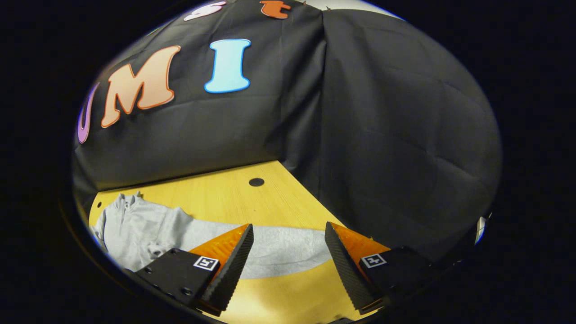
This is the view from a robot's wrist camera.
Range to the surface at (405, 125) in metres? about 0.407 m
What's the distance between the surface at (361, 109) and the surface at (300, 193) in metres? about 0.497 m
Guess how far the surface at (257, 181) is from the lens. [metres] about 0.558 m
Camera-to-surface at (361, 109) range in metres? about 0.552 m
